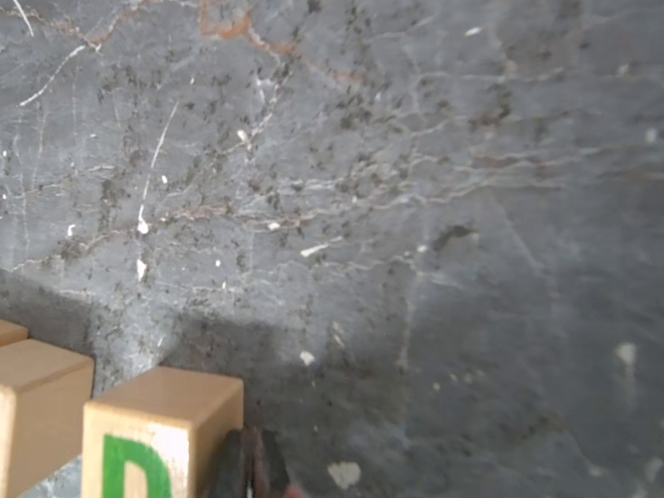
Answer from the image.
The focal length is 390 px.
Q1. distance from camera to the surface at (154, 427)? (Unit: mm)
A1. About 83 mm.

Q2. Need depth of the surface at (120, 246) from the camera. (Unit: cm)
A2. About 11.3 cm.

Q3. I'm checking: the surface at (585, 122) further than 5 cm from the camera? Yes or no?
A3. Yes.

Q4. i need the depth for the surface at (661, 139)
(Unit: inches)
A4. About 3.6 in.

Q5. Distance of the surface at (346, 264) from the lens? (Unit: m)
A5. About 0.102 m.

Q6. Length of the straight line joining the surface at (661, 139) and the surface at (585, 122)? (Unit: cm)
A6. About 1.3 cm.

